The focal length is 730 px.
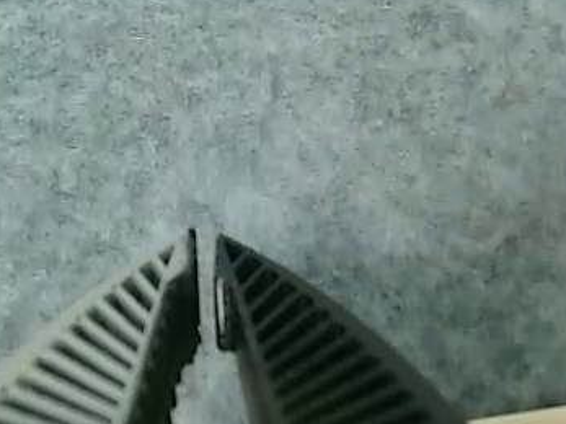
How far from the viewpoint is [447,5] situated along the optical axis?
21.3 centimetres

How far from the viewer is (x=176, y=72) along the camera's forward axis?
0.679 ft

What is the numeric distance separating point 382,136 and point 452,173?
0.02 meters

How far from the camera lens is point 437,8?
213mm

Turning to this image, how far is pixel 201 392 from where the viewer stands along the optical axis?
17.5 centimetres

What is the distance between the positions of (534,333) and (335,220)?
0.177 ft

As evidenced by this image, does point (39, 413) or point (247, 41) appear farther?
point (247, 41)

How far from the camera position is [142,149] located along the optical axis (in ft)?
0.65

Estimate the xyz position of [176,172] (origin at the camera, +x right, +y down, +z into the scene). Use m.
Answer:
(-0.028, -0.011, 0.195)

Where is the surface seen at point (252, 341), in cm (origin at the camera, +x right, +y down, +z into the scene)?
(-0.4, 1.8, 10.3)

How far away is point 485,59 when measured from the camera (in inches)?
8.10

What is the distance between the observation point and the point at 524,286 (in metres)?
0.18

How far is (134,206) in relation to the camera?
0.19 m

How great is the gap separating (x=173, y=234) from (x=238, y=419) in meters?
0.05

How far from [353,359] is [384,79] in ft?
0.40

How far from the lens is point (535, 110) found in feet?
0.65

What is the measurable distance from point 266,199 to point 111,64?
6.2 cm

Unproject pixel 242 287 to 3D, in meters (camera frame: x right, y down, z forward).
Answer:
(-0.006, 0.012, 0.115)

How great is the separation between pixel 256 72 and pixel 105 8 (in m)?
0.05

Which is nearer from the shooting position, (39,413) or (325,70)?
(39,413)
